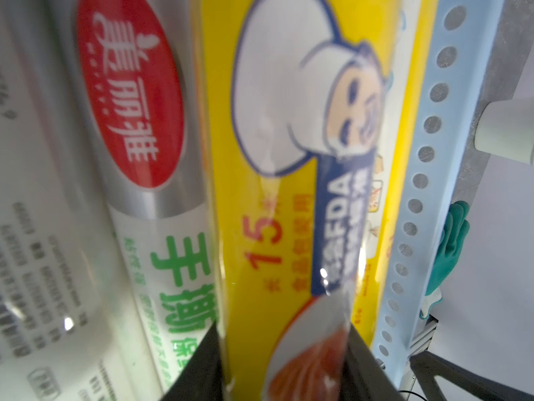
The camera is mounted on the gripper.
**how far to the yellow roll at (285, 208) from gripper tips in each direction
I need it in m. Round it.**
right by 0.00 metres; up by 0.06 metres; back by 0.02 metres

